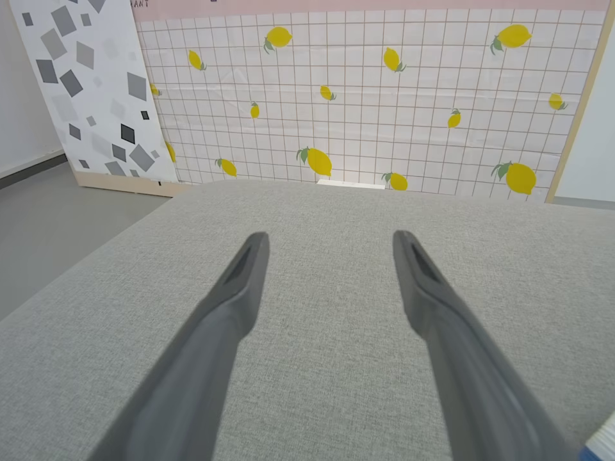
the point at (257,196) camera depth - 45.6 cm
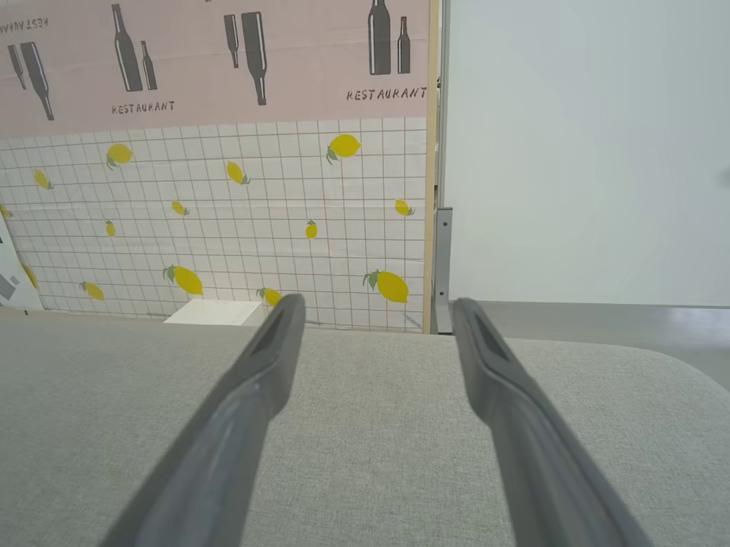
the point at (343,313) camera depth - 103.4 cm
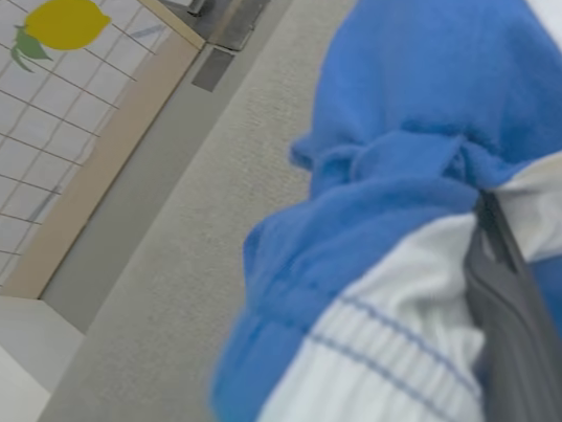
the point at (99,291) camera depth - 86.6 cm
